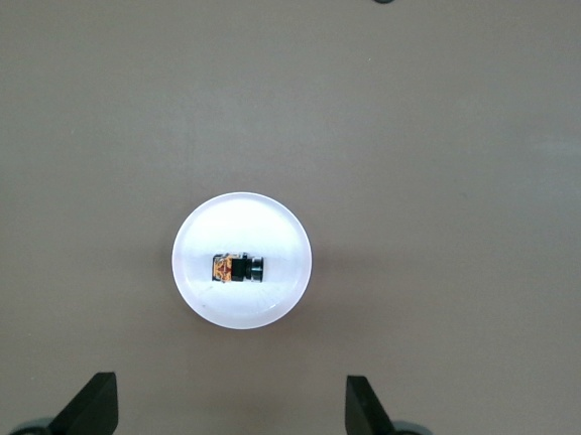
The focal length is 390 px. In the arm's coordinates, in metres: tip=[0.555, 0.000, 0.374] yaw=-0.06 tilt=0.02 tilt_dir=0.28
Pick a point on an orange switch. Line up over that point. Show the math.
Orange switch: at (237, 268)
Going straight down, the gripper lands at: (244, 260)
Offset right in the image ≈ -0.009 m
Offset up in the image ≈ -0.010 m
Image right, in the arm's axes = (cos(yaw), sin(yaw)) = (cos(-0.06), sin(-0.06)) = (0.998, -0.060)
Image up, in the arm's axes = (-sin(yaw), cos(yaw)) = (0.060, 0.998)
Move = offset right · image right + offset up · image up = -0.009 · (0.998, -0.060) + (-0.010) · (0.060, 0.998) = (-0.010, -0.009) m
Goal = tip + move = (0.555, 0.000) + (-0.010, -0.009) = (0.545, -0.009) m
Distance to move = √((-0.010)² + (-0.009)²) = 0.013 m
Lined up before the move (within 0.02 m)? 0.013 < 0.02, so yes
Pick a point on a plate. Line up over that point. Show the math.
Plate: at (237, 223)
Going straight down, the gripper lands at: (244, 260)
Offset right in the image ≈ -0.009 m
Offset up in the image ≈ 0.048 m
Image right, in the arm's axes = (cos(yaw), sin(yaw)) = (cos(-0.06), sin(-0.06)) = (0.998, -0.060)
Image up, in the arm's axes = (-sin(yaw), cos(yaw)) = (0.060, 0.998)
Move = offset right · image right + offset up · image up = -0.009 · (0.998, -0.060) + 0.048 · (0.060, 0.998) = (-0.006, 0.048) m
Goal = tip + move = (0.555, 0.000) + (-0.006, 0.048) = (0.549, 0.048) m
Distance to move = √((-0.006)² + 0.048²) = 0.048 m
Lined up before the move (within 0.02 m)? 0.048 ≥ 0.02, so no
